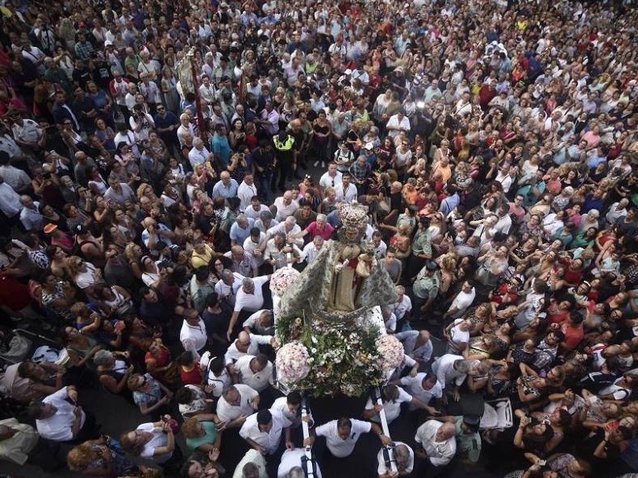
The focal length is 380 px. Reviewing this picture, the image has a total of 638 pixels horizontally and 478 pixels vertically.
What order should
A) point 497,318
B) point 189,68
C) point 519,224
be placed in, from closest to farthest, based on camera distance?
point 497,318 < point 519,224 < point 189,68

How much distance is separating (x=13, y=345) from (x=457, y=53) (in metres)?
17.8

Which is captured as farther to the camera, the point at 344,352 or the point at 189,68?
the point at 189,68

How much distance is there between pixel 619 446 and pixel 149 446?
6864mm

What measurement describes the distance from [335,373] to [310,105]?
8.96 meters

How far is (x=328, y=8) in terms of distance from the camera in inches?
713

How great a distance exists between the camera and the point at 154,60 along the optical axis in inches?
520

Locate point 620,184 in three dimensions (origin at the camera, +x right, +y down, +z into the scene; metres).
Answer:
(9.29, -1.69, 11.16)

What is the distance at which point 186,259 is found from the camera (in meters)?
7.54

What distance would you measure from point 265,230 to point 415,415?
4.75 meters

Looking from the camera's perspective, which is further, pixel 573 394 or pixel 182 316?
pixel 182 316

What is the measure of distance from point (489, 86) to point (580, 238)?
8076 millimetres

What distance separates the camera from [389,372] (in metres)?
5.75

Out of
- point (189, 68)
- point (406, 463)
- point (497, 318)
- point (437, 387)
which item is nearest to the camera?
point (406, 463)

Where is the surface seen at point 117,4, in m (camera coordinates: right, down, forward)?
(-8.27, -9.69, 16.72)

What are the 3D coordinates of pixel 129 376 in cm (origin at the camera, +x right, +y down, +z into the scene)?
(-293, 214, 612)

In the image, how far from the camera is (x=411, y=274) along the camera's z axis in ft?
29.6

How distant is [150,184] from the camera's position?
9847mm

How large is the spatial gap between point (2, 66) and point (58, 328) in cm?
801

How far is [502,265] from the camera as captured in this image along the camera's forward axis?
8135mm

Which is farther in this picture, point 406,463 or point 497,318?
point 497,318

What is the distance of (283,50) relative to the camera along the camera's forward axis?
1551 centimetres

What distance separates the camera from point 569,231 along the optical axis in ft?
29.4
